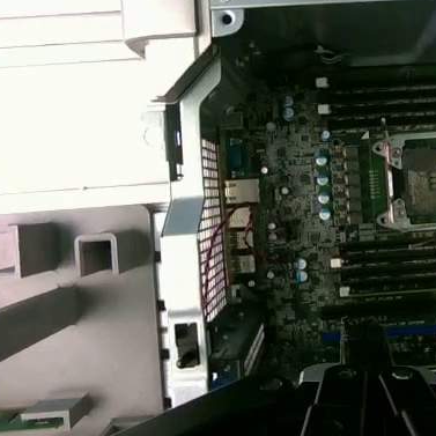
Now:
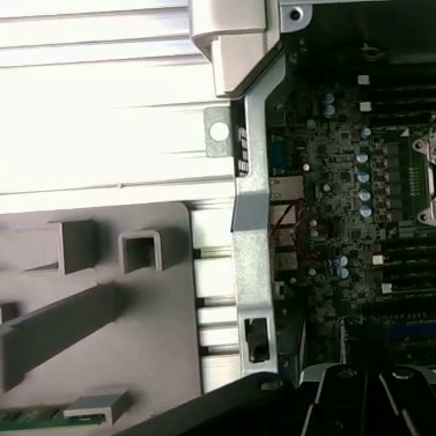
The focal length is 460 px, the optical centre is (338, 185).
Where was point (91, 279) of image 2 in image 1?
[52, 281]
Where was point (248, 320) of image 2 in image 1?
[180, 325]
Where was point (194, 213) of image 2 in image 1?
[156, 215]
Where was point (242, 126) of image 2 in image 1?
[178, 130]
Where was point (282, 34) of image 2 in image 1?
[214, 38]
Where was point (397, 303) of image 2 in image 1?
[357, 306]
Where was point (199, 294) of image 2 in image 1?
[160, 297]
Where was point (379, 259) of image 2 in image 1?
[337, 262]
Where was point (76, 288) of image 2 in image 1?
[35, 291]
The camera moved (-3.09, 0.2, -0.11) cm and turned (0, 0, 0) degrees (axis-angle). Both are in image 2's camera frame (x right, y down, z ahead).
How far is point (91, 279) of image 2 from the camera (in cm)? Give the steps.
In image 1: (52, 281)
Lens distortion: small
With the camera's turn undone = (52, 281) rotated by (0, 0, 0) degrees = (52, 281)
Disparity in x = 52 - 91 = -39 px
Pixels from centre = 52 - 338 = -286 px
Depth = (focal length · move right - pixels from centre · move ahead) / disparity = (460 · (-3.09) - (-286) · (-0.11)) / (-39) = (-1421.4 - 31.46) / (-39) = -1452.86 / (-39) = 37.3 cm
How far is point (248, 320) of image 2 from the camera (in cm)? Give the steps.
In image 1: (180, 325)
Lens distortion: small
With the camera's turn undone = (180, 325) rotated by (0, 0, 0) degrees = (180, 325)
Disparity in x = 180 - 248 = -68 px
Pixels from centre = 180 - 338 = -158 px
Depth = (focal length · move right - pixels from centre · move ahead) / disparity = (460 · (-3.09) - (-158) · (-0.11)) / (-68) = (-1421.4 - 17.38) / (-68) = -1438.78 / (-68) = 21.2 cm
